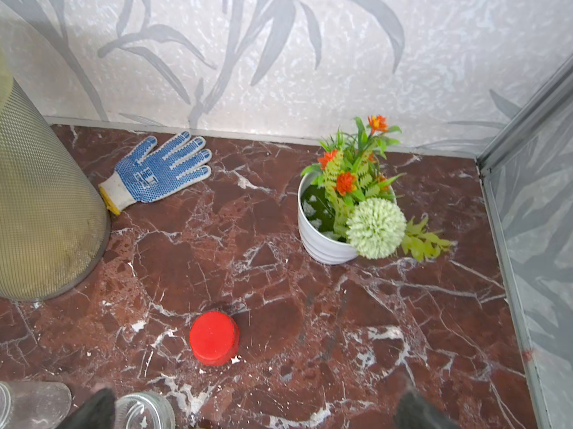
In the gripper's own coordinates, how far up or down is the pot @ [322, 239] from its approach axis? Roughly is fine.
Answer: Down 3 inches
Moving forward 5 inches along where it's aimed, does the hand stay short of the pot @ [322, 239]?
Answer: Yes
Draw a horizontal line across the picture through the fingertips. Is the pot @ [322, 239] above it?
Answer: Yes
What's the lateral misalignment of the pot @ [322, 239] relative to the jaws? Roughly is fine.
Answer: Right 3 inches
